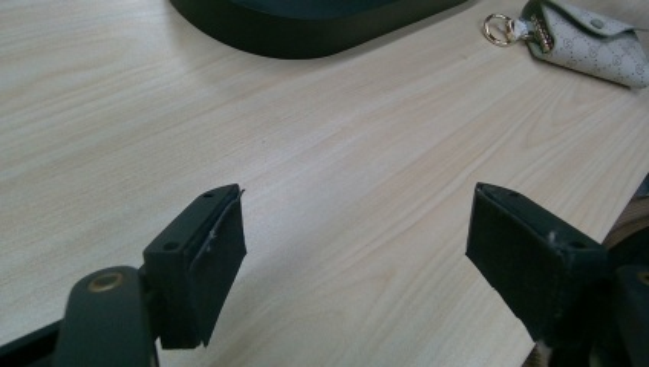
**Question:** Who's farther from the camera here, the surface at (271, 208) or the pouch?
**Answer:** The pouch

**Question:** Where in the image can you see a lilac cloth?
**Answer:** No lilac cloth visible

